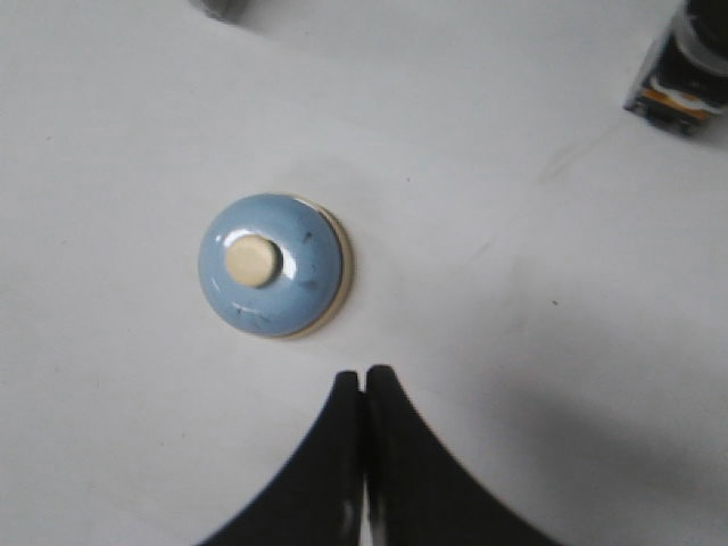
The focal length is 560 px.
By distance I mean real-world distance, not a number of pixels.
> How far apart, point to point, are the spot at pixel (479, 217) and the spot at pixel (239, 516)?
~18.9 cm
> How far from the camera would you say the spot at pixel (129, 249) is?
~25.6 cm
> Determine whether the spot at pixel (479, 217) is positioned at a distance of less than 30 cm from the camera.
yes
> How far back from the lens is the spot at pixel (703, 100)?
~19.3 cm
